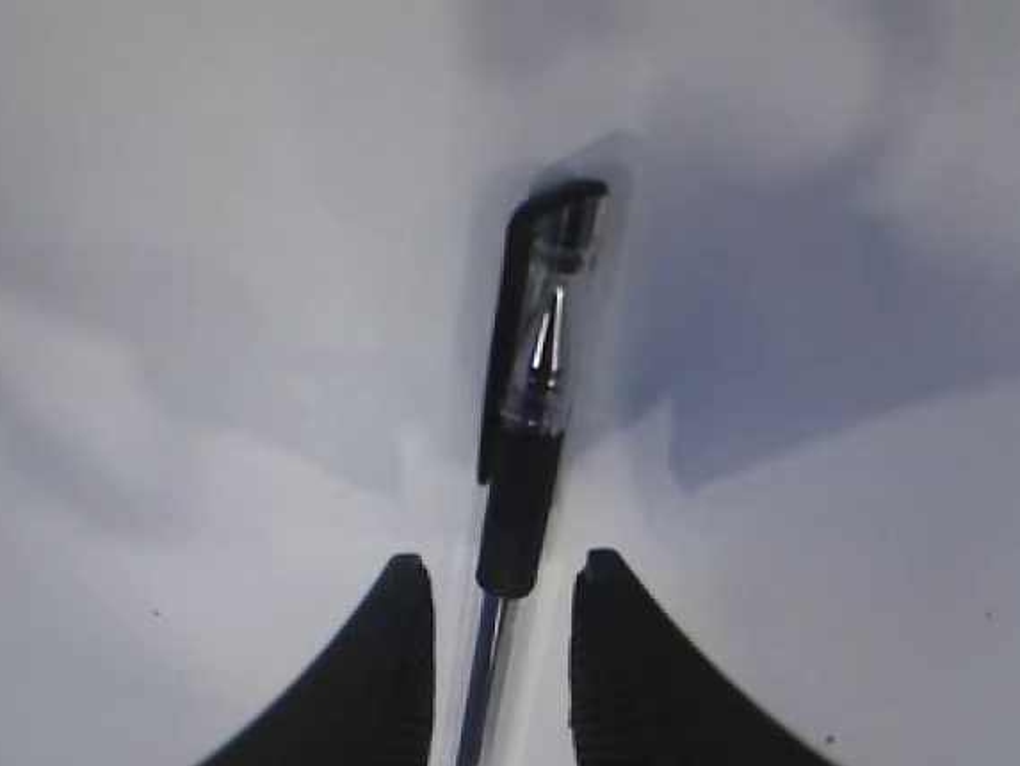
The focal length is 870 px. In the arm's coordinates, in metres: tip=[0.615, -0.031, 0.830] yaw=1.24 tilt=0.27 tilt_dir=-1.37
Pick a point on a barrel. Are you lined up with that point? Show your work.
Barrel: pixel (497, 567)
Going straight down, the gripper lands at: (520, 493)
Error right in the image ≈ -0.003 m
Error up in the image ≈ -0.014 m
Image right, in the arm's axes = (cos(yaw), sin(yaw)) = (cos(1.24), sin(1.24)) = (0.325, 0.946)
Image up, in the arm's axes = (-sin(yaw), cos(yaw)) = (-0.946, 0.325)
Move = error right × image right + error up × image up = -0.003 × (0.325, 0.946) + (-0.014) × (-0.946, 0.325) = (0.012, -0.007) m
Target = tip + move = (0.615, -0.031) + (0.012, -0.007) = (0.627, -0.038) m
Length of the move = √(0.012² + (-0.007)²) = 0.014 m
Lined up (within 0.02 m)? 0.014 < 0.02, so yes
